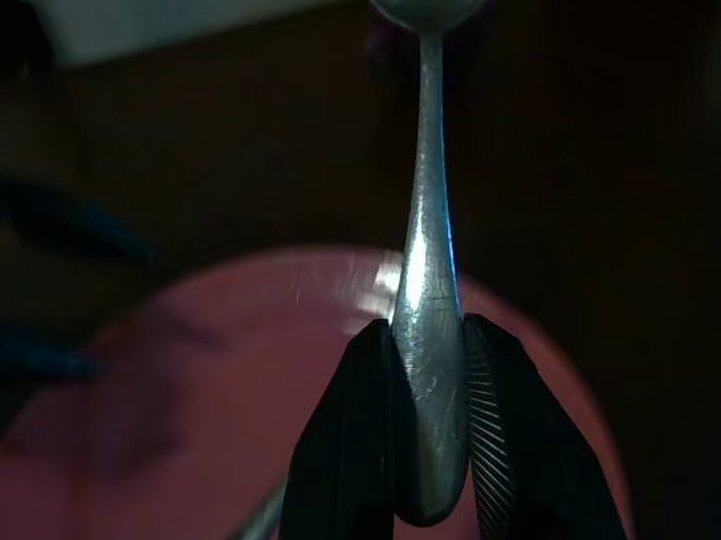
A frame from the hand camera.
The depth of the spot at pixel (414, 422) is 8.7 centimetres.
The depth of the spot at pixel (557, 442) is 7.2 centimetres.
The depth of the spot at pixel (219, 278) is 24.4 centimetres.
